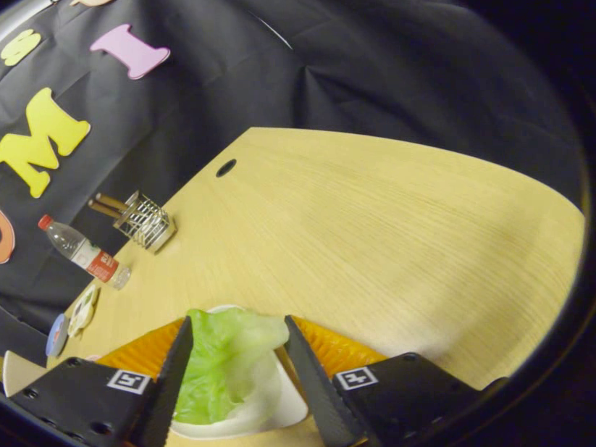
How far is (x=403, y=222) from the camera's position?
0.596 ft

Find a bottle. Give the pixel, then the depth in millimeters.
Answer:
[85, 254], 302 millimeters

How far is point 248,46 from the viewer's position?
0.58 metres

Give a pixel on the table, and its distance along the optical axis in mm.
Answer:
(353, 226), 208 mm

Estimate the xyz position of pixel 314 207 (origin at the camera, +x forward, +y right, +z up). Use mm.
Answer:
(254, 18, 20)

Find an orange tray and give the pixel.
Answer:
[338, 350]

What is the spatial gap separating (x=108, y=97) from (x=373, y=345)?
0.90 meters

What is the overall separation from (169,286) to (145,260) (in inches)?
6.03

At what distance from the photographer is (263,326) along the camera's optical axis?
15.0 cm

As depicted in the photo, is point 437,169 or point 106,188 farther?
point 106,188

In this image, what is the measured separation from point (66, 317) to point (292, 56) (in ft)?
4.35

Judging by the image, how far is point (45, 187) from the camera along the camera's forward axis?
41.9 centimetres

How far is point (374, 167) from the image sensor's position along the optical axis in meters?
0.24

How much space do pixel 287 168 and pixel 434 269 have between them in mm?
271

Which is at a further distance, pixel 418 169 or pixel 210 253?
pixel 210 253

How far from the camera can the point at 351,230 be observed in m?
0.21

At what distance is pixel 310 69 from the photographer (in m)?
0.67

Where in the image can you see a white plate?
(273, 408)

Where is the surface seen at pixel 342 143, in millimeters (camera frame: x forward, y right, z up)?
(311, 68, 127)

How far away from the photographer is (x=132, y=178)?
23.89 inches

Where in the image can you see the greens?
(226,364)
